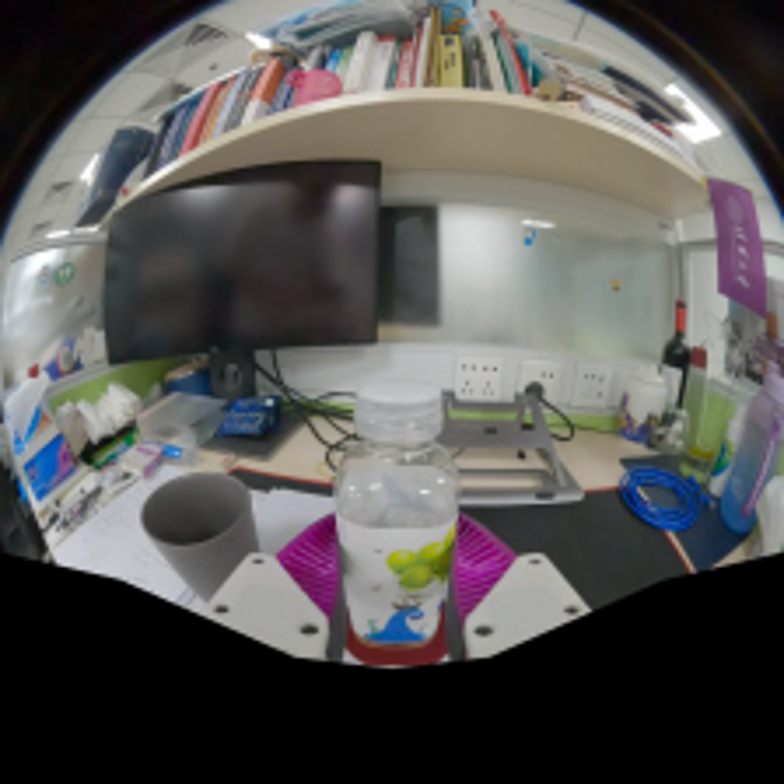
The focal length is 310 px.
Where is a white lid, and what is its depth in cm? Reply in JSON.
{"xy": [400, 418], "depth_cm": 10.3}
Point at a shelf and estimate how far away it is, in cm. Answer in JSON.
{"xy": [386, 134], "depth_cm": 30.9}
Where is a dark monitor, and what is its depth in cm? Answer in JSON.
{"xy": [246, 260], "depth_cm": 41.6}
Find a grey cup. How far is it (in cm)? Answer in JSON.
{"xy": [201, 530], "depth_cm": 19.1}
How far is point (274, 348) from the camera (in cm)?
47.3
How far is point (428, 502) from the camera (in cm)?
10.2
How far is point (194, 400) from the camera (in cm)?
47.4
